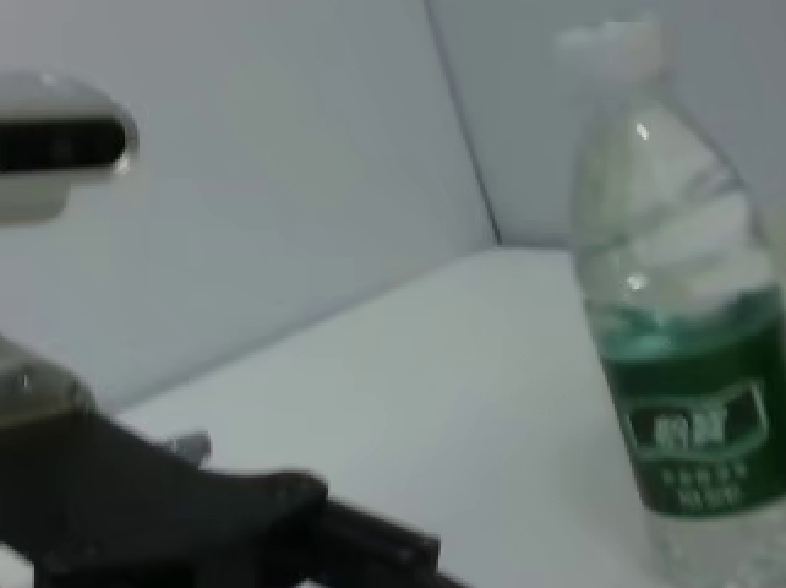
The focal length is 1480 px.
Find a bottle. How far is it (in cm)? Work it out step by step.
Pixel: (674, 265)
Endpoints: (594, 333), (777, 281)
Span in pixels = √((777 - 594)² + (333 - 281)²) = 190 px
True span ≈ 5.7 cm
Depth = focal length × true span / span in pixels = 1480 × 5.7 / 190 = 44.4 cm
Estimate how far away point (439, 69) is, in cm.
100.9
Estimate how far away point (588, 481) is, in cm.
58.5
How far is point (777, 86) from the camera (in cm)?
74.5
